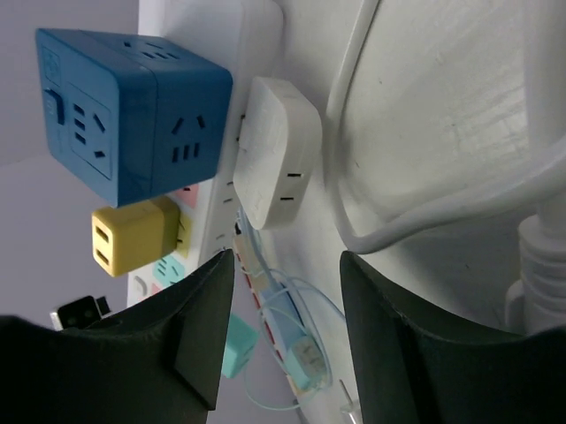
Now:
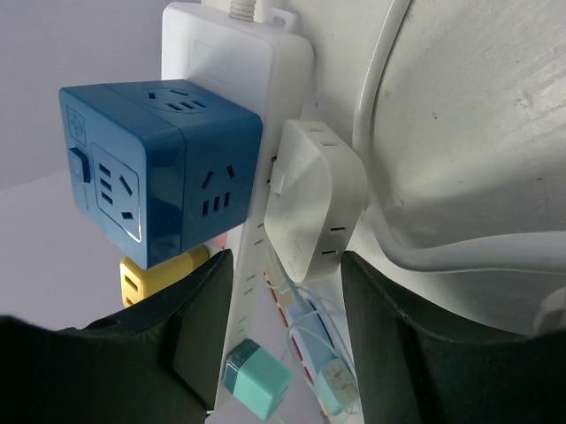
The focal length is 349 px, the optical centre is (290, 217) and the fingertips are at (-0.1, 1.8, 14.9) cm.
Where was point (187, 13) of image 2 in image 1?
out of view
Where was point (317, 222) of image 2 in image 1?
[276, 168]
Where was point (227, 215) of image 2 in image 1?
[197, 165]
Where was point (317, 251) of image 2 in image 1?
[276, 196]
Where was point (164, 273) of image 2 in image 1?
[136, 224]
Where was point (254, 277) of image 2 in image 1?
[223, 237]
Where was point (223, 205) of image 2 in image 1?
[192, 155]
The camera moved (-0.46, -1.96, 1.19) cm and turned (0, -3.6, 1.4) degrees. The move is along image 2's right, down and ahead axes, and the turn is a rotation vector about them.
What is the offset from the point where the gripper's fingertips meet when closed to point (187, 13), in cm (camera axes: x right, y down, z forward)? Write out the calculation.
Match in image 1: out of view, so can't triangulate
Depth ≈ 15.2 cm
Right of the camera = (x − centre x) × depth / focal length = (187 − 290) × 15.2 / 349 = -4.5 cm
Down from the camera = (y − centre y) × depth / focal length = (13 − 217) × 15.2 / 349 = -8.9 cm
Offset = (right, down, depth) − fingertips = (-4.5, -8.9, 15.2) − (-0.1, 1.8, 14.9) = (-4.4, -10.7, 0.3) cm
Is that point where the fingertips would close? no
